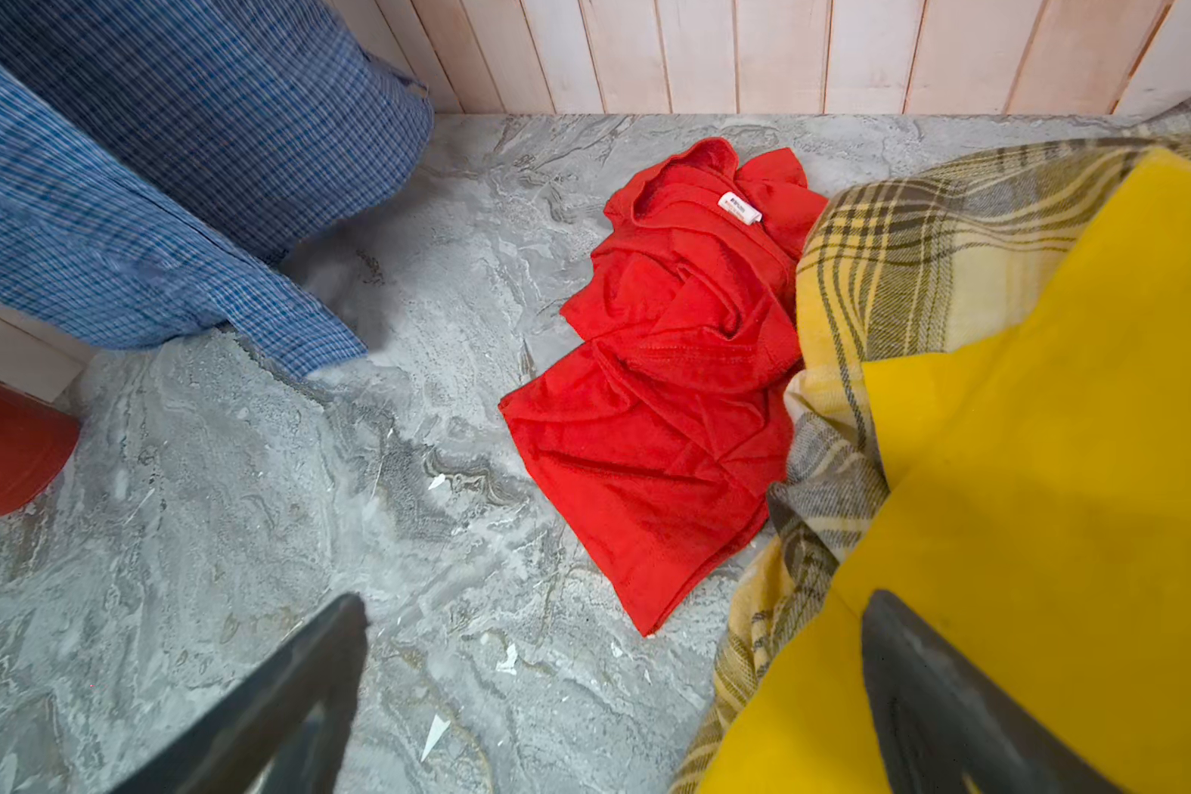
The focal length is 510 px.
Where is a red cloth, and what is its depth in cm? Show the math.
Pixel: (654, 429)
Opposite edges: (585, 548), (795, 158)
Size in the image = √((795 - 585)² + (548 - 158)²) = 443 px
True size ≈ 29.2 cm
Depth = focal length · true size / size in the image = 510 · 29.2 / 443 = 33.6 cm
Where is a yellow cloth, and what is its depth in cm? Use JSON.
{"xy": [1123, 524], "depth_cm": 12.8}
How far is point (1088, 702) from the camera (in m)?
0.12
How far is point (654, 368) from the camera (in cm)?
30.6
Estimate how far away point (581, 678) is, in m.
0.26
